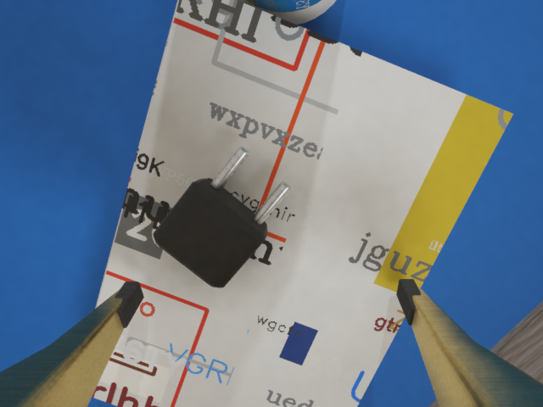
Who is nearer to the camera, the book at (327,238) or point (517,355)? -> book at (327,238)
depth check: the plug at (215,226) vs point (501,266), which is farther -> point (501,266)
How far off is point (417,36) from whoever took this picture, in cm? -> 12.6
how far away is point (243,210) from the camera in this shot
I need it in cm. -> 11.4
